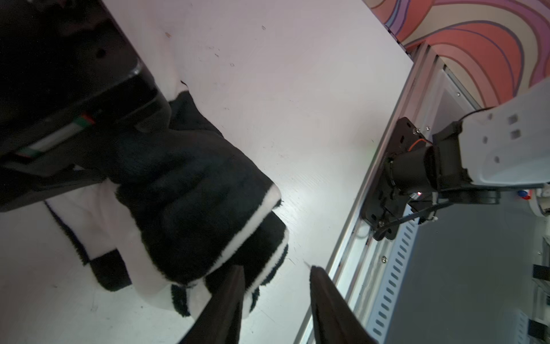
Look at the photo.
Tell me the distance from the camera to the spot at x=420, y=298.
31.2 cm
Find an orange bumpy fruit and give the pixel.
I don't see an orange bumpy fruit.
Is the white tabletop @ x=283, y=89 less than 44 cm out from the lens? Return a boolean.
True
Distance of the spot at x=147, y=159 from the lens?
11.2 cm
